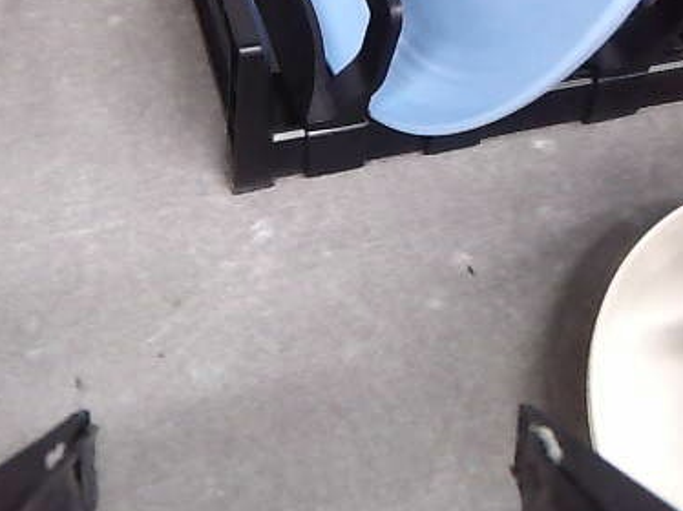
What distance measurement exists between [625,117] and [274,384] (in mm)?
194

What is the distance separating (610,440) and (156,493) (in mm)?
146

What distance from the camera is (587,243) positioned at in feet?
1.085

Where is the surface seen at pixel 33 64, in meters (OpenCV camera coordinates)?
(-0.127, -0.079, 0.336)

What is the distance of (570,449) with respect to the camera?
11.5cm

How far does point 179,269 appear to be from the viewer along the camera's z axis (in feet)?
0.991

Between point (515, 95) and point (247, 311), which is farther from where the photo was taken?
point (247, 311)

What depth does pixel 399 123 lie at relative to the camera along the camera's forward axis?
301 millimetres

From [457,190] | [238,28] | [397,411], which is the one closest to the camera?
[238,28]

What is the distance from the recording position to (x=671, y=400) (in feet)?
0.963

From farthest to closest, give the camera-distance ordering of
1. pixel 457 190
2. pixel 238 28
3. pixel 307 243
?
pixel 457 190 > pixel 307 243 > pixel 238 28

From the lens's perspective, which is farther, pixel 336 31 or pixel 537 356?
pixel 336 31

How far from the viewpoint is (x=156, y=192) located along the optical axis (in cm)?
31.6

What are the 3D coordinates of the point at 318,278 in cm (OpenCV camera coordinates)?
(-0.9, 0.8, 30.8)

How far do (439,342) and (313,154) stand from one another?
8.5cm

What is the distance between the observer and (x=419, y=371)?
296 mm

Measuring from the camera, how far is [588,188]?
13.50 inches

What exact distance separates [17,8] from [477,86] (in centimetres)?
20.2

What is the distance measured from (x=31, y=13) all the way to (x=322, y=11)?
4.89 inches

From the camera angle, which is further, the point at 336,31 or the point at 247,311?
the point at 336,31

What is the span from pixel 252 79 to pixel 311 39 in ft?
0.227

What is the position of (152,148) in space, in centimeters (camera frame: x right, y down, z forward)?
(-7.5, -4.2, 32.5)

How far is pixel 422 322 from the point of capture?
0.305 metres
